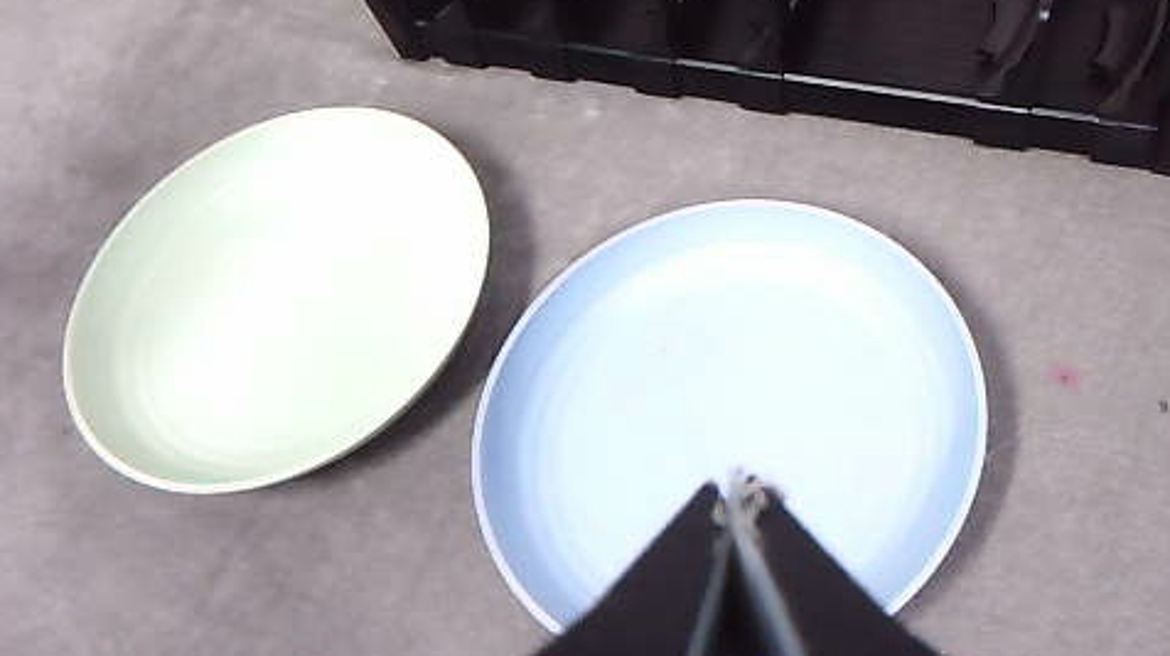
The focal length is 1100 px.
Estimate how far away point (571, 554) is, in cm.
43.4
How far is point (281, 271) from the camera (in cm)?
53.0
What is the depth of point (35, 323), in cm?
54.6
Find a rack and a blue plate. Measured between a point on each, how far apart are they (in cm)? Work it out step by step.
Rack: pixel (1045, 38), depth ≈ 50.4 cm
Blue plate: pixel (743, 335), depth ≈ 46.9 cm
Gap across the image ≈ 19.2 cm
Depth gap = 50.4 - 46.9 = 3.5 cm
Total distance = √(gap across the image² + depth gap²) = √(19.2² + 3.5²) = 19.5 cm
